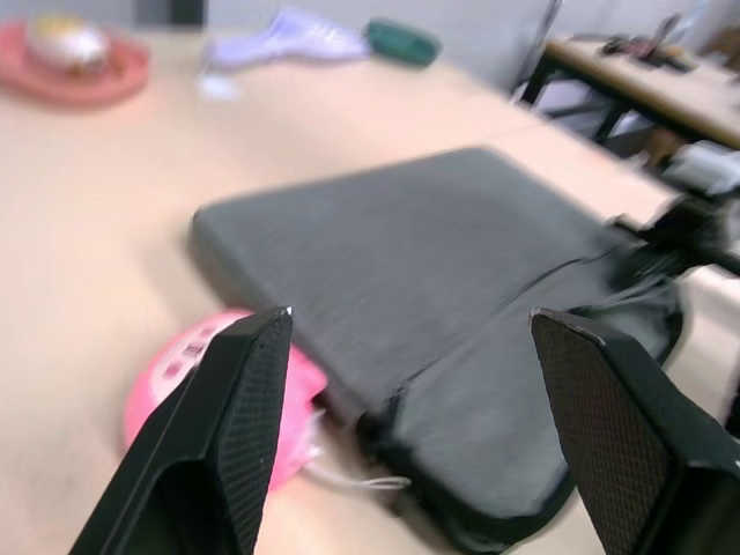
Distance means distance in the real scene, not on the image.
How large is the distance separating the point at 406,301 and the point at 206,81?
1.404 feet

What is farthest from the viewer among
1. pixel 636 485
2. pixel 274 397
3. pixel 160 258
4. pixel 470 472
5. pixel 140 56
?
pixel 140 56

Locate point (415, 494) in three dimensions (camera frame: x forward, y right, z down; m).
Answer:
(0.217, 0.021, 0.103)

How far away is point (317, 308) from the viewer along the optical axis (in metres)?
0.259

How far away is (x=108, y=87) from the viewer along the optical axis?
0.440 metres

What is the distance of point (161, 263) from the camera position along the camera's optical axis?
0.979 ft

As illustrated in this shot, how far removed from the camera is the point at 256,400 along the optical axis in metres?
0.073

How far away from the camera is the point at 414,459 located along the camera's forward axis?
8.47 inches

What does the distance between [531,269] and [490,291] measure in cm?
5.0

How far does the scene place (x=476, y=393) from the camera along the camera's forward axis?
0.240 m

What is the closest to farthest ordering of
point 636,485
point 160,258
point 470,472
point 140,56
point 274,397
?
point 636,485, point 274,397, point 470,472, point 160,258, point 140,56

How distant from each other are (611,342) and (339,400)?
0.174 m

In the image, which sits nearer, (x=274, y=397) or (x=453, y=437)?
(x=274, y=397)

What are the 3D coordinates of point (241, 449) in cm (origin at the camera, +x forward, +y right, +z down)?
(6.5, -1.9, 2.5)

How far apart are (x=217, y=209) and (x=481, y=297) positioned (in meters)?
0.187

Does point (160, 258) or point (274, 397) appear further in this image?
point (160, 258)

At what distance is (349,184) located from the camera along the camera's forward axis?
372 mm

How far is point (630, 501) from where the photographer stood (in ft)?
0.208

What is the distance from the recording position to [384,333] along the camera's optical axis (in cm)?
25.3

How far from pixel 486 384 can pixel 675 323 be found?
186 mm

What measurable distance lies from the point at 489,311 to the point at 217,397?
0.240 meters

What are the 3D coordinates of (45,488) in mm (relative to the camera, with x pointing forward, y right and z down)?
(189, -136, 88)

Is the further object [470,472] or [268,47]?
[268,47]
